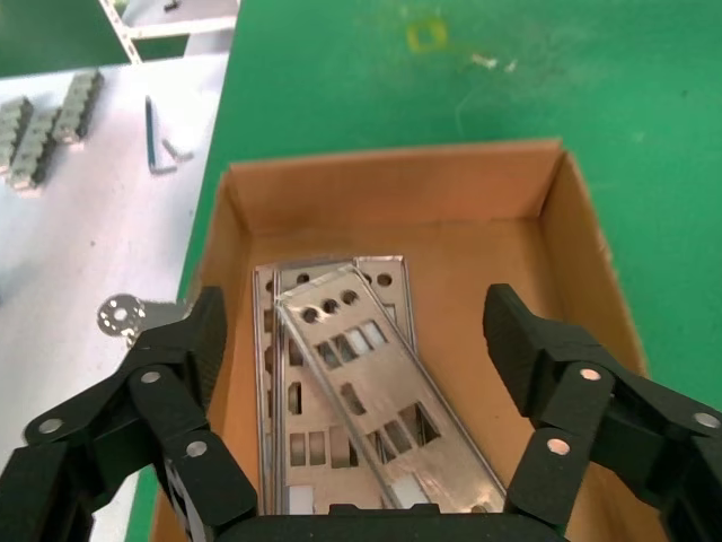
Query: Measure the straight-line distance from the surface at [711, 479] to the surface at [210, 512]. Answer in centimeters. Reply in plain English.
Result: Straight-line distance, the surface at [711, 479] to the surface at [210, 512]: 8.6 cm.
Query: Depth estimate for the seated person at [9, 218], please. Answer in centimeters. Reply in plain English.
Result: This photo doesn't show any seated person.
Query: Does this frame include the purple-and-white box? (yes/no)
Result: no
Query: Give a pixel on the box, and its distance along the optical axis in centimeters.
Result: [382, 192], 27.9 cm
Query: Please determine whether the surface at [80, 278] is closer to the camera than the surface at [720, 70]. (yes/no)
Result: no
